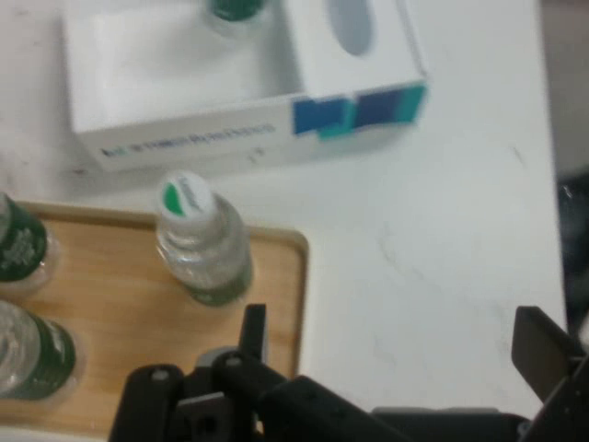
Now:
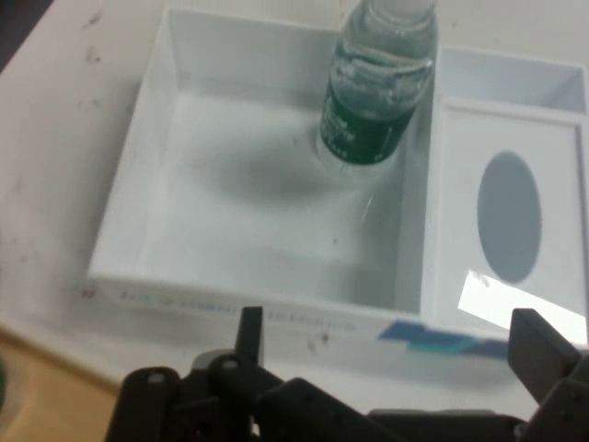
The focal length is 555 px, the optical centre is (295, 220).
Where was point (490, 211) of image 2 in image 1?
[337, 15]
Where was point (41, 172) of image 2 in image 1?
[13, 102]
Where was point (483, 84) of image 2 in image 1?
out of view
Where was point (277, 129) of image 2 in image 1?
[177, 19]
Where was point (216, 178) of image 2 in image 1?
[144, 67]
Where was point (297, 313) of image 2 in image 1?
[227, 123]
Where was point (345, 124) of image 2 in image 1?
out of view
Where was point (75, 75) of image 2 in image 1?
[11, 28]
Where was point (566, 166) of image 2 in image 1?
out of view
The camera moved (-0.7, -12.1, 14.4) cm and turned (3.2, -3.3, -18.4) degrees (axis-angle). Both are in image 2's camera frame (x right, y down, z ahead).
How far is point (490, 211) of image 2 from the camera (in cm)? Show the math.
Match in image 1: (337, 15)
Lens distortion: small
With the camera's turn undone = (337, 15) rotated by (-3.2, 3.3, 18.4) degrees = (425, 76)
Parallax in y = 76 − 211 = -135 px
Pixels from centre = 76 − 220 = -144 px
Depth = (focal length × move down − pixels from centre × move ahead) / parallax = (555 × (-12.1) − (-144) × 14.4) / (-135) = (-6715.5 − (-2073.6)) / (-135) = -4641.9 / (-135) = 34.4 cm
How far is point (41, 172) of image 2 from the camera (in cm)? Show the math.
Match in image 1: (13, 102)
Lens distortion: small
With the camera's turn undone = (13, 102) rotated by (-3.2, 3.3, 18.4) degrees = (99, 62)
Parallax in y = 62 − 172 = -110 px
Pixels from centre = 62 − 220 = -158 px
Depth = (focal length × move down − pixels from centre × move ahead) / parallax = (555 × (-12.1) − (-158) × 14.4) / (-110) = (-6715.5 − (-2275.2)) / (-110) = -4440.3 / (-110) = 40.4 cm
